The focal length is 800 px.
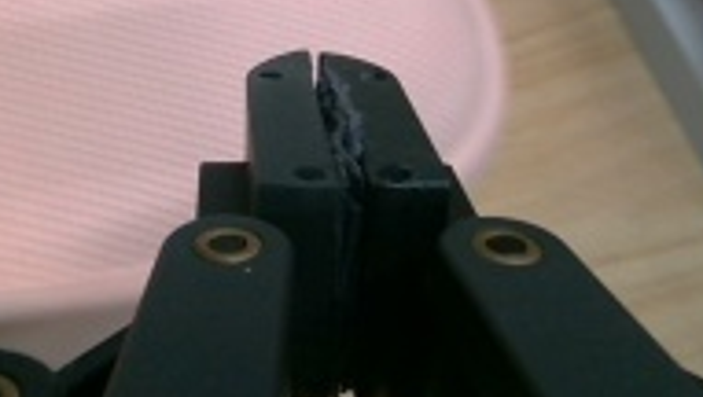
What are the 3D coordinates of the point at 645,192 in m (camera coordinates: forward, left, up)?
(0.213, -0.072, 0.002)

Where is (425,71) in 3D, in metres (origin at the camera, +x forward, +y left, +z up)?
(0.173, -0.015, 0.027)

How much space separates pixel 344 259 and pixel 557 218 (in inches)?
4.86

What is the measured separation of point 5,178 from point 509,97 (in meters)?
0.121

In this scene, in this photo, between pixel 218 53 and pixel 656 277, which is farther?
pixel 656 277

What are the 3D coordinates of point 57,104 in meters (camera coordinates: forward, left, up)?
(0.156, 0.060, 0.019)

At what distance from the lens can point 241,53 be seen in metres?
0.169

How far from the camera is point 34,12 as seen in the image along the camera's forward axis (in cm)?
15.8

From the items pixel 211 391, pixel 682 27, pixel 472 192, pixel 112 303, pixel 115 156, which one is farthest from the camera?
pixel 682 27

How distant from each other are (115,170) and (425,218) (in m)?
0.091

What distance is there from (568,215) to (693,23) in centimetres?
6.5

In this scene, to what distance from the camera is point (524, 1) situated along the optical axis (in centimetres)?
21.4

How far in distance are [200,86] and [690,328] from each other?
0.130 m

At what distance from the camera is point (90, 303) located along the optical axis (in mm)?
135

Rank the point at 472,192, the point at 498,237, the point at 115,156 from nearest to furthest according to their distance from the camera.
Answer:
the point at 498,237, the point at 115,156, the point at 472,192

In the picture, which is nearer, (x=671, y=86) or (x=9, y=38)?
(x=9, y=38)

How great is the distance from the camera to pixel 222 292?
0.069 metres

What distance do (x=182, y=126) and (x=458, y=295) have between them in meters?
0.102

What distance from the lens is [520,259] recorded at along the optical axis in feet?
0.255

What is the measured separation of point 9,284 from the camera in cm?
14.3

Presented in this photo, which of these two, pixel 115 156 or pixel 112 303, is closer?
pixel 112 303

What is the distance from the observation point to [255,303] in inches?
2.69

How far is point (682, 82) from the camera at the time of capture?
0.716ft
